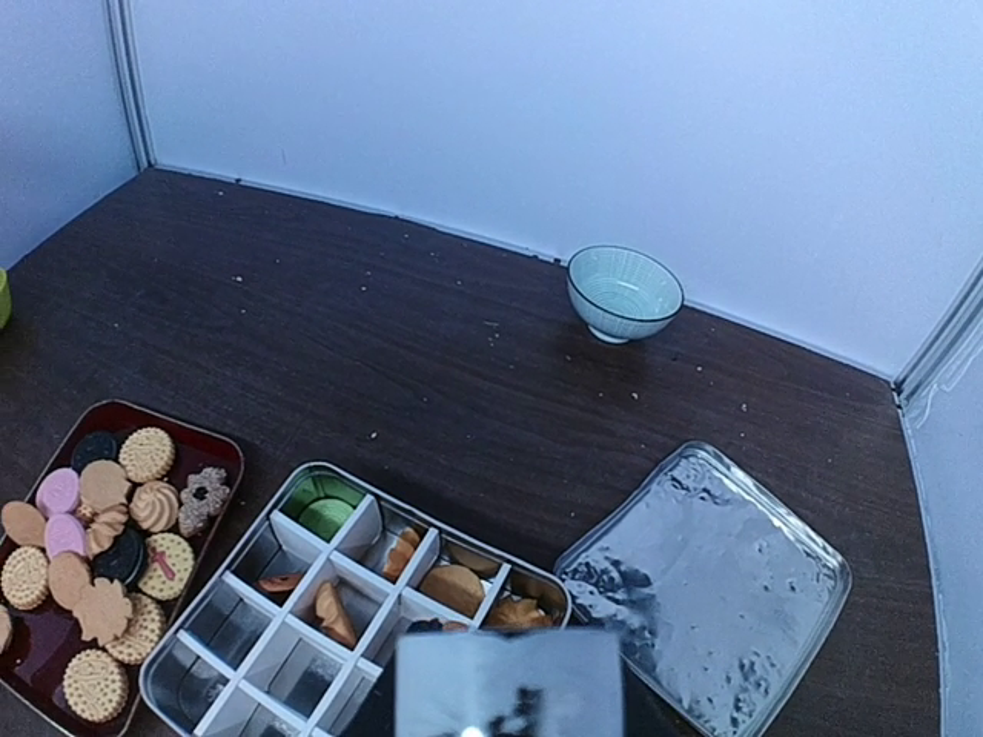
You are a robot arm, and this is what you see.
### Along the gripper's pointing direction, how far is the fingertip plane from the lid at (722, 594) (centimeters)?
16.9 centimeters

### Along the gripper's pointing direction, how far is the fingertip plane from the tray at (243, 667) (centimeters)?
7.0 centimeters

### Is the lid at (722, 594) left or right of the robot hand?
right

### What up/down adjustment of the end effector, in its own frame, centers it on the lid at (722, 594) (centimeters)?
down: 19.4 centimeters

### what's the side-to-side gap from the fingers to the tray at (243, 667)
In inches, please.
left: 5.2 inches

